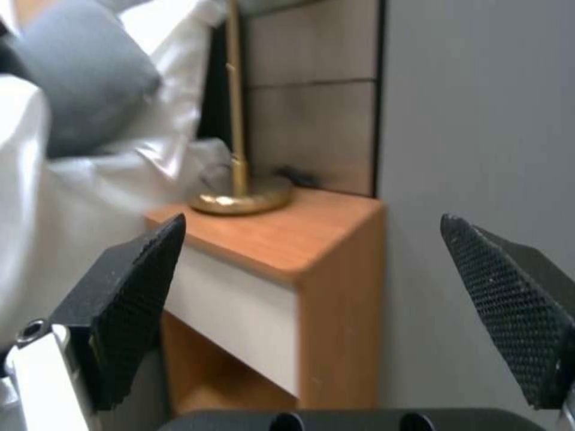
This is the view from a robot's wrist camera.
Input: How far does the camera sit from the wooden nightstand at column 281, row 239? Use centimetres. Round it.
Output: 48 cm or so.
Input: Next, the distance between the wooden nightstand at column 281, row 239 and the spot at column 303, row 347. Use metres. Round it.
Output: Roughly 0.13 m in a straight line.
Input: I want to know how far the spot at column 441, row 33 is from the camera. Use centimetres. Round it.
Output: The spot at column 441, row 33 sits about 49 cm away.
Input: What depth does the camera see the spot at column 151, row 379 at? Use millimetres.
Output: Looks like 704 mm.
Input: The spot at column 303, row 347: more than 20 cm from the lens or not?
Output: yes
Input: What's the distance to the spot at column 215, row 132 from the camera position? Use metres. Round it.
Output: About 0.78 m.
